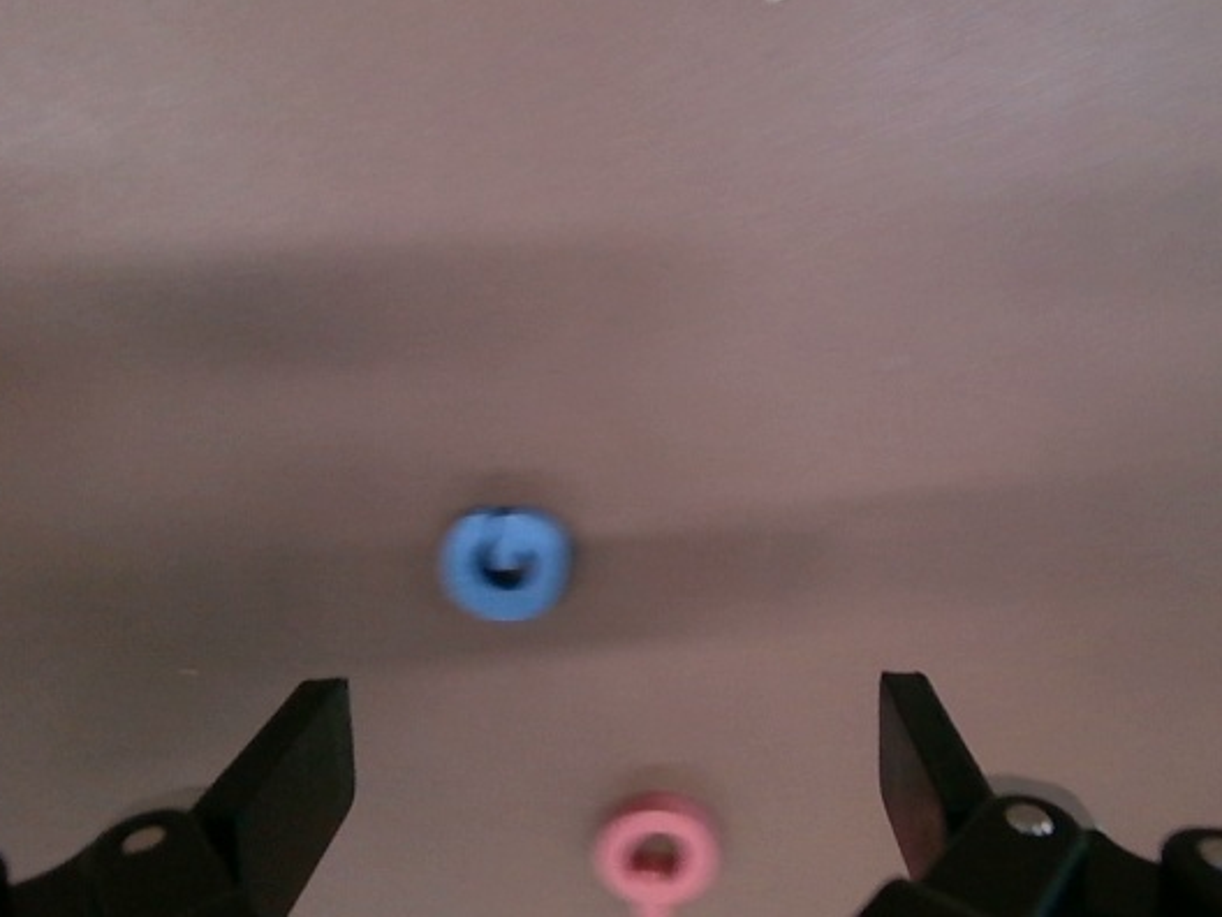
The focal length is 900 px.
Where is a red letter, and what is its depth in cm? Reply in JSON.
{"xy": [656, 855], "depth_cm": 26.4}
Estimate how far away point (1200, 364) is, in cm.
23.9
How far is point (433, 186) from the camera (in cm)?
22.5
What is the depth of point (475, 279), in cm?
23.0
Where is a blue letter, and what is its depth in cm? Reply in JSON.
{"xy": [505, 563], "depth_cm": 23.8}
